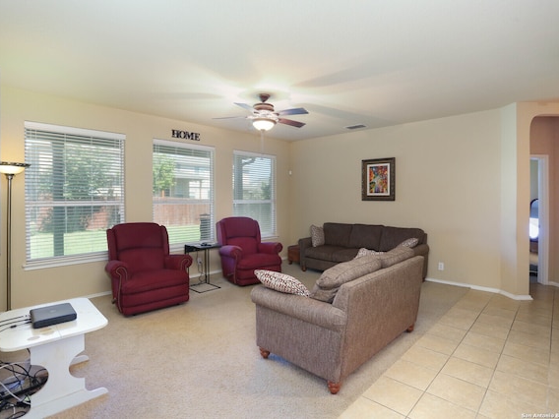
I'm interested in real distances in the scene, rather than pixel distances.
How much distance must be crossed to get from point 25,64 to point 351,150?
4.82m

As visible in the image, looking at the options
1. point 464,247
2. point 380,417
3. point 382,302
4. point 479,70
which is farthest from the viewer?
point 464,247

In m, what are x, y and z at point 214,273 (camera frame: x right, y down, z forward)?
(-1.15, 1.14, 5.74)

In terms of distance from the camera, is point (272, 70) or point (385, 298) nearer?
point (385, 298)

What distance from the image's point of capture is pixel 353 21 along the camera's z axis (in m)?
2.26

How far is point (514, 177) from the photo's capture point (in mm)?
4219

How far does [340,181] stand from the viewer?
631cm

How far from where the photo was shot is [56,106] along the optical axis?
4.12 m

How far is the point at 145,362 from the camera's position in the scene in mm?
2738

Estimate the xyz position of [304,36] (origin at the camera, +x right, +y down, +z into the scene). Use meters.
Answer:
(0.20, -1.34, 2.49)

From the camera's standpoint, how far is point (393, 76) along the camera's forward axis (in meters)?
3.24

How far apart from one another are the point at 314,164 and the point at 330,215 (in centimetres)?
114

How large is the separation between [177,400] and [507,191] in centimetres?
465

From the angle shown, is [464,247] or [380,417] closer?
[380,417]

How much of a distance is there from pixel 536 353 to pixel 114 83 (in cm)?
489

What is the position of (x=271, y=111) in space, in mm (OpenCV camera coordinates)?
(-92, -1146, 3765)

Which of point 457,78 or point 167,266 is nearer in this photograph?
point 457,78

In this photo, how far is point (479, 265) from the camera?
4650 millimetres

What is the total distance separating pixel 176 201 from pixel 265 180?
203cm

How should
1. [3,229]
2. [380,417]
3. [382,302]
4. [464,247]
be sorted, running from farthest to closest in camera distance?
[464,247]
[3,229]
[382,302]
[380,417]

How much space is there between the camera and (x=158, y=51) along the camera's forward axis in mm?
2783

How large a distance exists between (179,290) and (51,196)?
2016 mm

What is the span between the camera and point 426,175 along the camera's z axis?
516 centimetres
